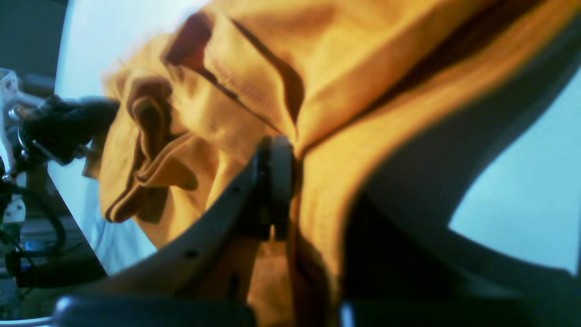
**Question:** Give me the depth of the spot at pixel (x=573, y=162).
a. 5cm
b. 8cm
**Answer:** a

